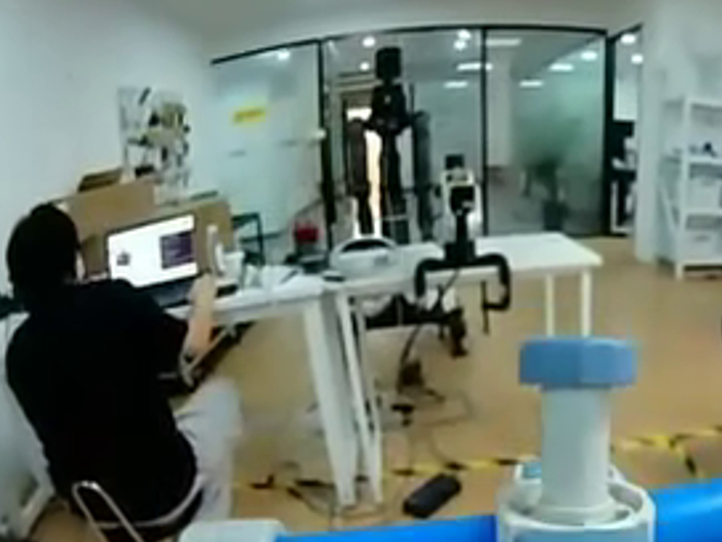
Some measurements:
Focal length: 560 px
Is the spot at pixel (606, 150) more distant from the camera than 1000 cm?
no
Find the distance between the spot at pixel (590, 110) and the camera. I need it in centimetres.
531.2 cm
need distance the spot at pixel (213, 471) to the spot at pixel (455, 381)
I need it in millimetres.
1429 mm
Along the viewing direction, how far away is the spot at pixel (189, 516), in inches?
52.6 in
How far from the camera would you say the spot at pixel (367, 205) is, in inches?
119.9 in
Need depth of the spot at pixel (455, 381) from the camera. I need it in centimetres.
260.3 cm
